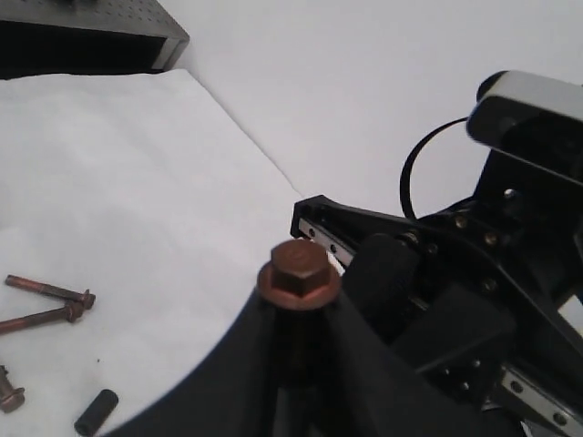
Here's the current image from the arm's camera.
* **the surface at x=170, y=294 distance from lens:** 47.8 centimetres
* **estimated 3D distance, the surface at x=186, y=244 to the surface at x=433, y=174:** 40.7 centimetres
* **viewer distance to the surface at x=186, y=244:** 54.3 centimetres
